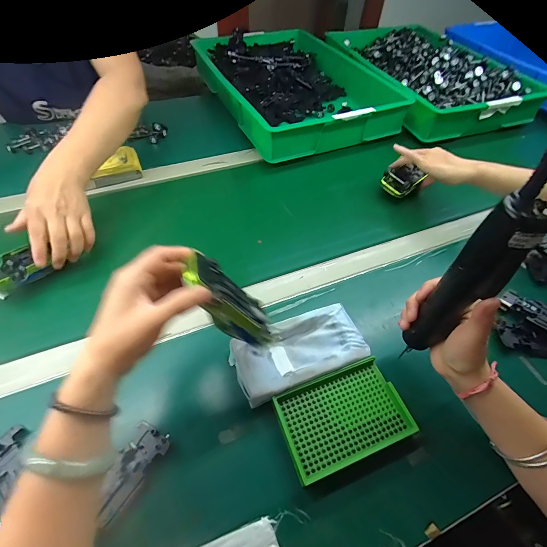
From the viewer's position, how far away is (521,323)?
422 mm

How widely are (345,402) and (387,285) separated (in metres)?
0.205

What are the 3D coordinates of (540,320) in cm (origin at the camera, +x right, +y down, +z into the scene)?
(36.9, 6.5, 42.1)

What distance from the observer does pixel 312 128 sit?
0.626m

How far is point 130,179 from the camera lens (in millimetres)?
601

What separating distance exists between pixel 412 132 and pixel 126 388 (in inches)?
31.66

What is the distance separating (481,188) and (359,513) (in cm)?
50.0

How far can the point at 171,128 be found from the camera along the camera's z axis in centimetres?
87.1

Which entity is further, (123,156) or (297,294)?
(123,156)

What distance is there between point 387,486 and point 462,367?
0.474ft

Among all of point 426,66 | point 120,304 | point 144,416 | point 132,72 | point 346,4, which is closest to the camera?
point 120,304

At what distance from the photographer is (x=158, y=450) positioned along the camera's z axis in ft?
1.056

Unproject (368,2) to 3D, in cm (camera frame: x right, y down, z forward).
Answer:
(49.9, -142.9, 160.9)

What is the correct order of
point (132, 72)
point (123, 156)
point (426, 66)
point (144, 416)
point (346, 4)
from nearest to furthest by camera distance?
point (144, 416), point (132, 72), point (123, 156), point (426, 66), point (346, 4)

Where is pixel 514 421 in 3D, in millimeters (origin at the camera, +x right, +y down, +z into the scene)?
(241, 148, 306)

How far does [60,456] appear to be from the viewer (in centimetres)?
22.3

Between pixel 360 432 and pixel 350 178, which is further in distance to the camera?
pixel 350 178

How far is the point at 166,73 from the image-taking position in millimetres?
1192

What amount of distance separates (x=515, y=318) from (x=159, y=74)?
54.91 inches

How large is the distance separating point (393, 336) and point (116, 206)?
1.902 feet

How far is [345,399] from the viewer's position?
0.358 metres

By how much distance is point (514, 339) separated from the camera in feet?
1.352

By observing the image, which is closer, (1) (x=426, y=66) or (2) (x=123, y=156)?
(2) (x=123, y=156)
